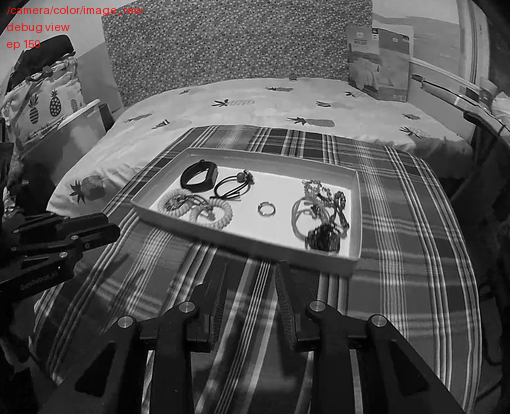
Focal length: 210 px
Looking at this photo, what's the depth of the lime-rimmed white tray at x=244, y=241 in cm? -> 19.6 centimetres
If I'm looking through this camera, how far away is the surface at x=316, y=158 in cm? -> 35.0 centimetres
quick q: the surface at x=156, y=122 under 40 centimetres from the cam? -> No
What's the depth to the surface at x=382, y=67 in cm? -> 88.2 centimetres
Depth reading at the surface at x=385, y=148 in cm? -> 37.5 centimetres
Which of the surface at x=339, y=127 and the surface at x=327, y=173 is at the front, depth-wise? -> The surface at x=327, y=173
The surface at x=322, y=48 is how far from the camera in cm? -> 111.6 centimetres
